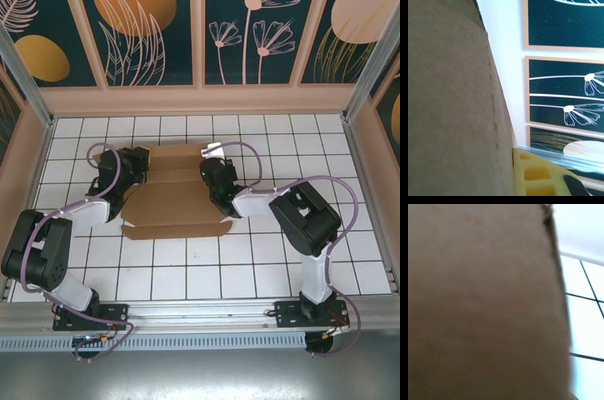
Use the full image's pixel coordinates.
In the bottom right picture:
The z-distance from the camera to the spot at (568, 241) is 409 mm.
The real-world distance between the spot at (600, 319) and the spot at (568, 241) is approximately 172 mm.
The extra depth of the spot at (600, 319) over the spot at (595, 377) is 66 mm.
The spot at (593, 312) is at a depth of 312 mm.
